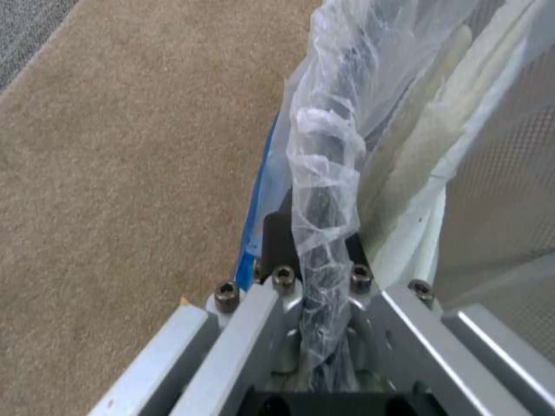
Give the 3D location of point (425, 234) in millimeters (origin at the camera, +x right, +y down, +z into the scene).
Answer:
(77, 9, 145)

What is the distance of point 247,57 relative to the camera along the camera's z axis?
0.40m

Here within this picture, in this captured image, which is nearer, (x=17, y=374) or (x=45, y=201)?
(x=17, y=374)

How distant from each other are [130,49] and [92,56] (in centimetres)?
4.7

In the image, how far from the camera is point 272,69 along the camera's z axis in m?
0.40

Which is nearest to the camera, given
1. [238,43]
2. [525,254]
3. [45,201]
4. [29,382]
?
[525,254]

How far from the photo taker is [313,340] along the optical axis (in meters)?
0.10

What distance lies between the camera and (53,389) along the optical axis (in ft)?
0.86

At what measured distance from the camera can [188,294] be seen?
0.30m

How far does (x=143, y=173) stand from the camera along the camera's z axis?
0.33m

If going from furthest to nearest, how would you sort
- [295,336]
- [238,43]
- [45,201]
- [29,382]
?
[238,43]
[45,201]
[29,382]
[295,336]

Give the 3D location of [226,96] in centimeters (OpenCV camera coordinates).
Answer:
(-6.8, -11.5, 37.6)

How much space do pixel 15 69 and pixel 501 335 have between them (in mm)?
505

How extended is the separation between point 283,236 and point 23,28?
466mm

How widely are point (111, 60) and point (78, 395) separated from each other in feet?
0.99

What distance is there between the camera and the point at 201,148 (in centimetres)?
35.2

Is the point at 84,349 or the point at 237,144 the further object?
the point at 237,144

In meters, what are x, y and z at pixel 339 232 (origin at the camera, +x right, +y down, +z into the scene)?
(0.023, 0.006, 0.104)

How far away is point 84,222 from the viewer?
0.31m

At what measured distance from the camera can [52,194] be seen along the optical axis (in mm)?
311

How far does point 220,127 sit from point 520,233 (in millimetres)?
307

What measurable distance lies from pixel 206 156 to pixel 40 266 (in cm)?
19.3
